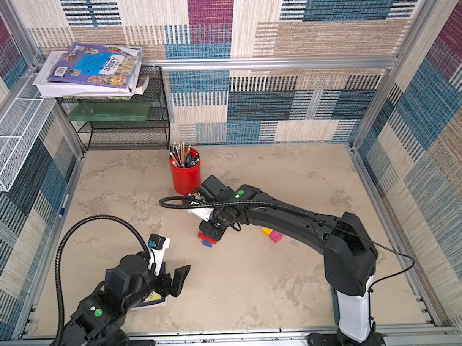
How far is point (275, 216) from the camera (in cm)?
58.3
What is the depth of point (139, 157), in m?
1.21
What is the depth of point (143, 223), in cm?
100.5
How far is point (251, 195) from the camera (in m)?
0.65
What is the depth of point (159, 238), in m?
0.68
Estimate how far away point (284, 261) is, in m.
0.92
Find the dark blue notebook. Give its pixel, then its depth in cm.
(155, 297), 82.6 cm
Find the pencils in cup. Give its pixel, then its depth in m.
(182, 155), 1.023 m
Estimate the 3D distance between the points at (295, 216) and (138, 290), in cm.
36.4
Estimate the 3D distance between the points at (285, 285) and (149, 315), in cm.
41.1
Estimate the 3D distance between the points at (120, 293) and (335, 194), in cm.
83.7
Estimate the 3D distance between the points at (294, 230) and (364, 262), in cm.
13.2
